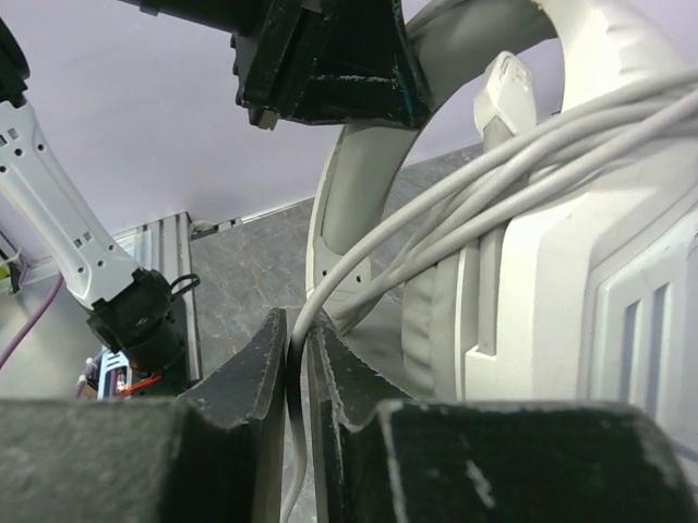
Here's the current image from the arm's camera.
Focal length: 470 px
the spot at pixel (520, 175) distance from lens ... 4.2 inches
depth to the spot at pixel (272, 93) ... 7.0 inches
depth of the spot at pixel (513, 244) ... 4.1 inches
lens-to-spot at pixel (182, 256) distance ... 28.1 inches
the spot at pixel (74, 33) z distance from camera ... 22.9 inches
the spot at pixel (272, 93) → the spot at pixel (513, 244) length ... 4.6 inches
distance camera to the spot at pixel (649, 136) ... 4.3 inches
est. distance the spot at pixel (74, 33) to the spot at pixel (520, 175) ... 26.8 inches
